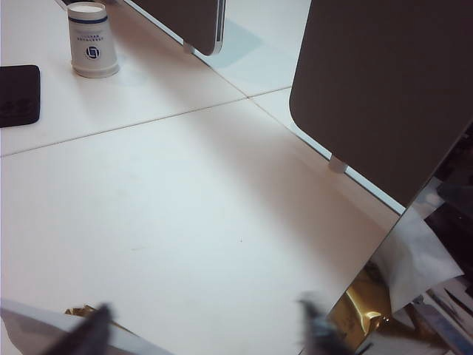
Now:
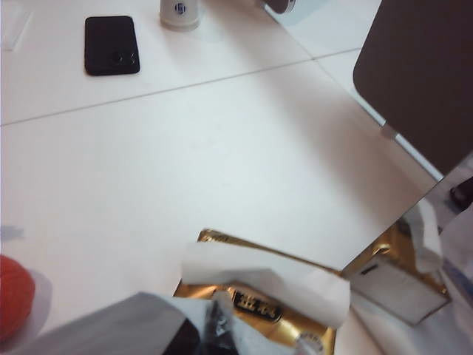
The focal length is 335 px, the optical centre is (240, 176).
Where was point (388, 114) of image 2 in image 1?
[333, 146]
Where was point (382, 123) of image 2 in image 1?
[328, 157]
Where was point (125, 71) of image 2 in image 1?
[19, 121]
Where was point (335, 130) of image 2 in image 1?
[277, 168]
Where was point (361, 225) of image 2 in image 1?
[318, 281]
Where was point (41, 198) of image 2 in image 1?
out of view
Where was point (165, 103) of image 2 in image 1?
[68, 153]
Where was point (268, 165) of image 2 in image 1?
[198, 216]
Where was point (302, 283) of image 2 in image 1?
out of view
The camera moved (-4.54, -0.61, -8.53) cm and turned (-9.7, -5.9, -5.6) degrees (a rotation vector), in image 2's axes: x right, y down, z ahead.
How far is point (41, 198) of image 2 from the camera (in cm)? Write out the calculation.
Same point in image 1: out of view, so can't triangulate
Depth ≈ 37.4 cm
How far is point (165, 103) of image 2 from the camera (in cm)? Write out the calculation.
Same point in image 1: (68, 153)
Lens distortion: small
Corrected for the turn = (68, 153) rotated by (9.7, 5.9, 5.6) degrees = (111, 82)
Parallax in x = 111 - 165 = -54 px
Pixels from centre = 111 - 240 = -129 px
Depth = (focal length · move right - pixels from centre · move ahead) / parallax = (335 · (-4.54) - (-129) · (-8.53)) / (-54) = (-1520.9 - 1100.37) / (-54) = -2621.27 / (-54) = 48.5 cm
